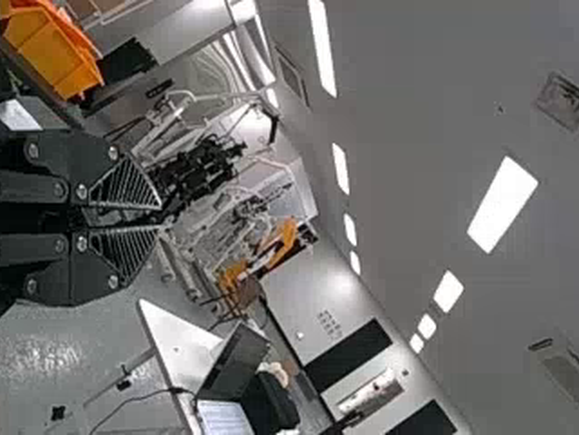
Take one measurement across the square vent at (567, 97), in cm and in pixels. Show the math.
Actual size ≈ 21.5 cm
Endpoints: (553, 119), (576, 85)
Size in pixels = sqrt((576 - 553)^2 + (119 - 85)^2) = 41 px
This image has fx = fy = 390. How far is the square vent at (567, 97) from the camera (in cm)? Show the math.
Depth = focal length * actual size / size in pixels = 390 * 21.5 / 41 = 204.5 cm
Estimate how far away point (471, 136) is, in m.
2.895
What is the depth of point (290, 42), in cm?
508.8
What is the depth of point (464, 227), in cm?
372.9
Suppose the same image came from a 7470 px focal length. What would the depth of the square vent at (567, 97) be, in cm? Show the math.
Depth = focal length * actual size / size in pixels = 7470 * 21.5 / 41 = 3917.2 cm
